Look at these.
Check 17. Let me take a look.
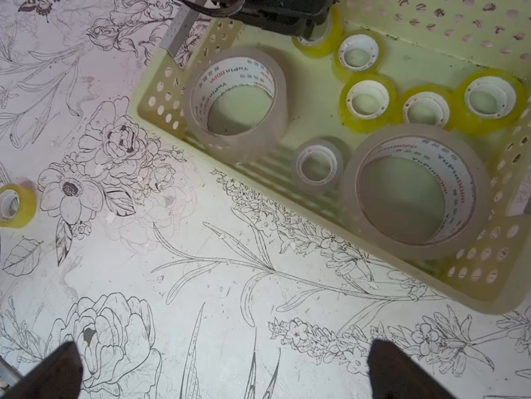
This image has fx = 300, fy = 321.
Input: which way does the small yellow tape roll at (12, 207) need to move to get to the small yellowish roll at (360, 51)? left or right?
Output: Right.
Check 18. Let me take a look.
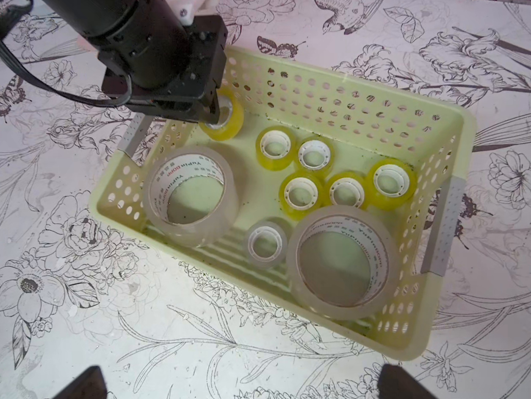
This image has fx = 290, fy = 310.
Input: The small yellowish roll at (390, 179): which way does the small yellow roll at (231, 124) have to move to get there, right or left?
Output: Right.
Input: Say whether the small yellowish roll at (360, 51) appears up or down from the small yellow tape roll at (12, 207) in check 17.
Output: Up.
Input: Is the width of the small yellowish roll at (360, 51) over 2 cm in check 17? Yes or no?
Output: Yes.
